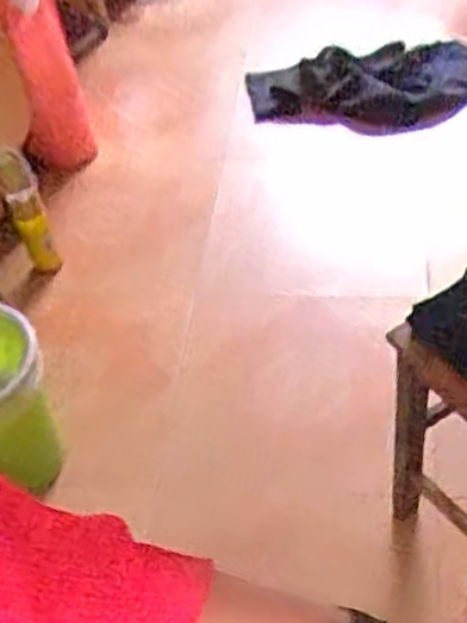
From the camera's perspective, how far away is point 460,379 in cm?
100.0

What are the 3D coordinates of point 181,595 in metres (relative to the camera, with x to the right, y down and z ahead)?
(-0.027, 0.145, 0.402)

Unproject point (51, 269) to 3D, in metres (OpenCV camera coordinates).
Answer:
(-0.436, -0.090, 2.070)

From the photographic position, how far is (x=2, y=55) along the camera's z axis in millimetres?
2012

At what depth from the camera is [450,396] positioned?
3.346ft

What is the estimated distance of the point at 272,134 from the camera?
245.2cm

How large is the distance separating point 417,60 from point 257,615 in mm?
2173

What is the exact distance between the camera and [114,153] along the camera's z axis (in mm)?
2632

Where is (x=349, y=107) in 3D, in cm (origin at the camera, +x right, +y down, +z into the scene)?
(34.3, -57.9, 243.5)

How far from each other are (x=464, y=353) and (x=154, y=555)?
0.684 metres

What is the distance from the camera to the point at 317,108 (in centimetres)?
242.2

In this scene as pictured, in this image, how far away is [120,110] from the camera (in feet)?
8.861

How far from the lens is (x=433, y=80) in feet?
7.778

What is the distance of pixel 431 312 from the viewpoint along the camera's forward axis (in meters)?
1.029

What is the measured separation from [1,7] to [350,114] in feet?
3.108
